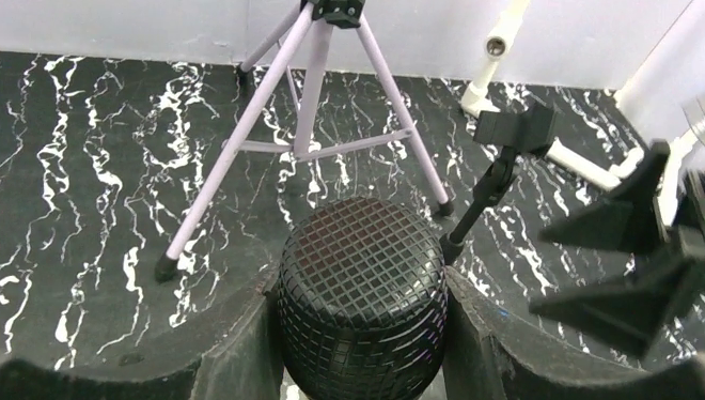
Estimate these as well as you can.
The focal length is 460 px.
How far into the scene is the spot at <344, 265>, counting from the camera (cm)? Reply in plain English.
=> The spot at <344, 265> has a depth from the camera of 10.9 centimeters.
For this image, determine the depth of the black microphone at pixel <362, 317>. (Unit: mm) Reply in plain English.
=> The black microphone at pixel <362, 317> is at a depth of 96 millimeters.
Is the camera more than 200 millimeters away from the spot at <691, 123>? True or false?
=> True
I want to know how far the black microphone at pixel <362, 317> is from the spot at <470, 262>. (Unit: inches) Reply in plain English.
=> The black microphone at pixel <362, 317> and the spot at <470, 262> sit about 20.7 inches from each other.
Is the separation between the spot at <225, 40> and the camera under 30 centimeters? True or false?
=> False
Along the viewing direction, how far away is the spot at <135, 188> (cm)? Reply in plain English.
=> The camera sees the spot at <135, 188> at a depth of 55.4 centimeters.
